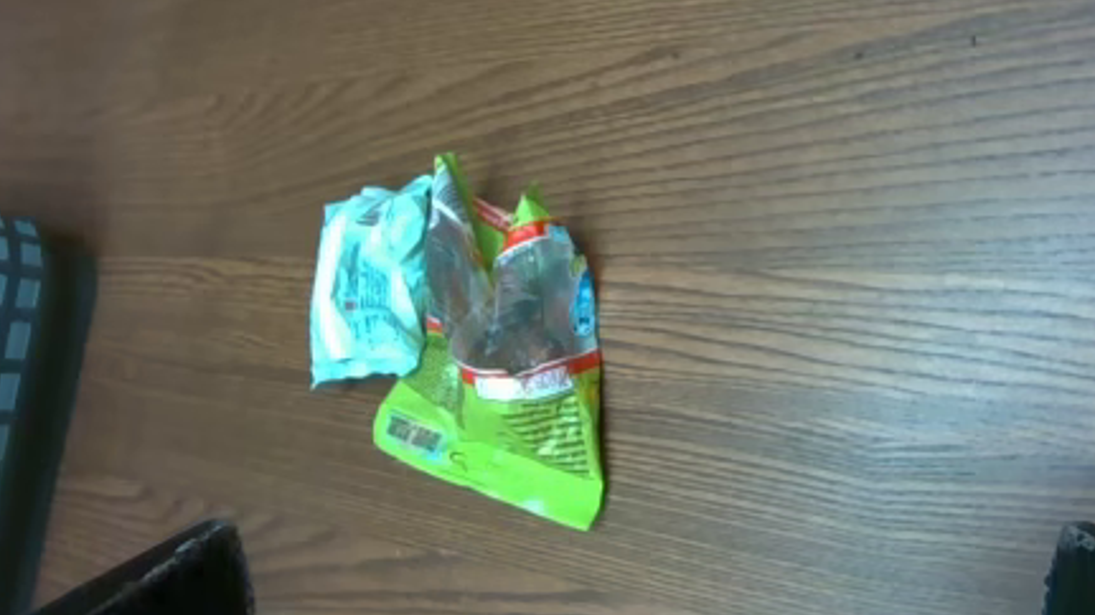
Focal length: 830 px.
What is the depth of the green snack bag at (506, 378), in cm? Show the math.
Physical size ≈ 15.3 cm
Endpoints: (480, 492), (546, 213)
Size in the image = √((546 - 480)² + (492 - 213)²) = 287 px
Distance = focal length · physical size / size in the image = 830 · 15.3 / 287 = 44.2 cm
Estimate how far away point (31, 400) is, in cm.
59.9
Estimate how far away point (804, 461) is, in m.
0.379
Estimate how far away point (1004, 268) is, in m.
0.354
